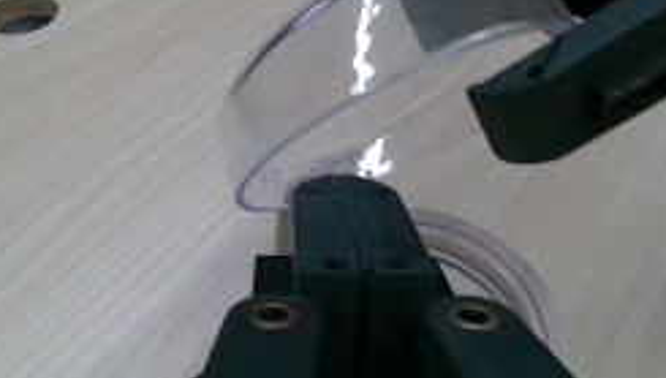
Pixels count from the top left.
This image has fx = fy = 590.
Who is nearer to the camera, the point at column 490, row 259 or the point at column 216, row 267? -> point at column 490, row 259
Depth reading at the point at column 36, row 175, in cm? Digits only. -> 29.3
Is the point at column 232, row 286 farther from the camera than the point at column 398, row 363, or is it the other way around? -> point at column 232, row 286
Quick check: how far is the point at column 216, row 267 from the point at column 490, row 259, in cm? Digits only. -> 13.7
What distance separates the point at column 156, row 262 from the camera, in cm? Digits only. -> 26.5
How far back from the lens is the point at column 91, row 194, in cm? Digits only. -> 28.8
